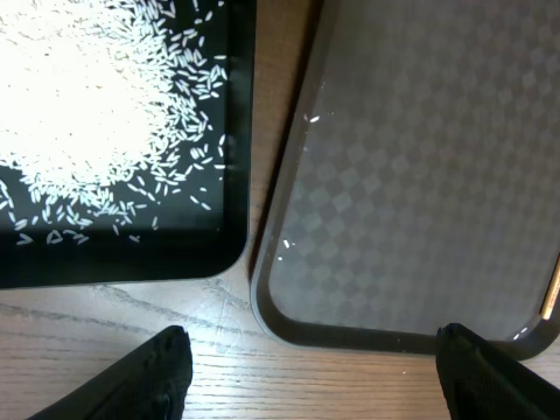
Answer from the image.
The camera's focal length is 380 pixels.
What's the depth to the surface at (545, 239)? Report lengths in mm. 317 mm
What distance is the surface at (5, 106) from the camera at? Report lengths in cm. 20.9 cm
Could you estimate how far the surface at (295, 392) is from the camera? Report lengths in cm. 29.4 cm
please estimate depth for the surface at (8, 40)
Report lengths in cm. 20.2 cm
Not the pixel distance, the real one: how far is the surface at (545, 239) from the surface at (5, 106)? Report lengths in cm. 40.3 cm
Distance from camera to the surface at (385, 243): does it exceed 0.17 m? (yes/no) yes
